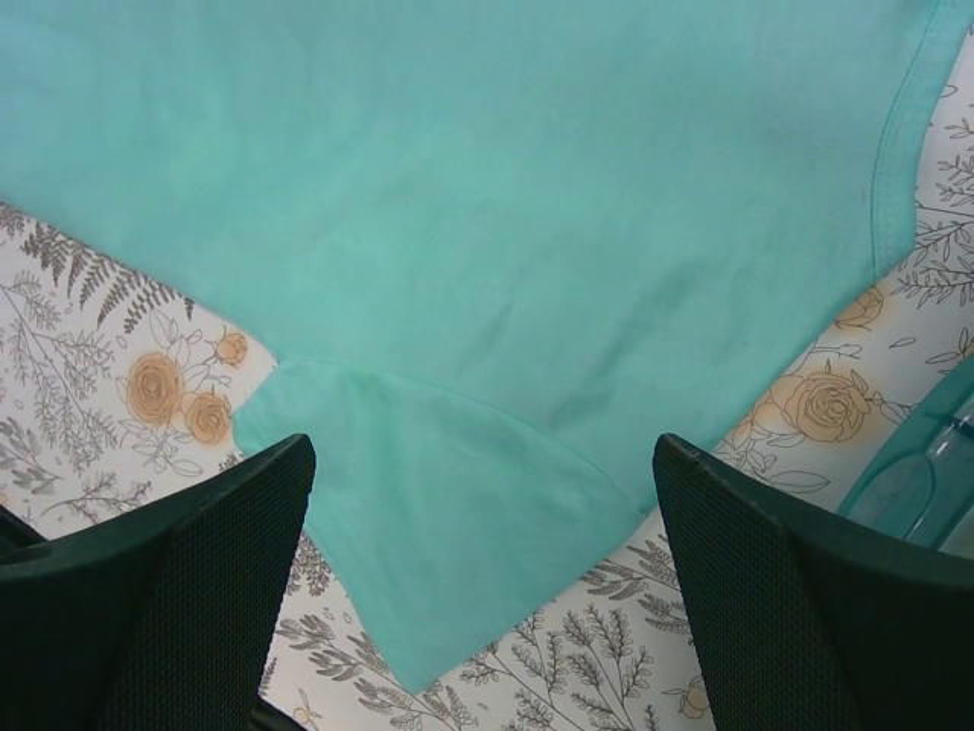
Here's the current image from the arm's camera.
Input: How far is the floral-printed table cover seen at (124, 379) displaced sideways from the gripper fingers? Spell it out.
Output: Left: twenty centimetres
Input: What's the left-right separation from the fingertips to the teal cloth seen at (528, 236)? Spell it out.
Output: Right: two centimetres
Input: How far ahead of the fingertips, along the gripper's axis, is the floral-printed table cover? Spell it out.
Output: Thirteen centimetres
Input: What distance along the pointing axis separates the jaws from the teal cloth? Spell it out.
Output: Thirteen centimetres
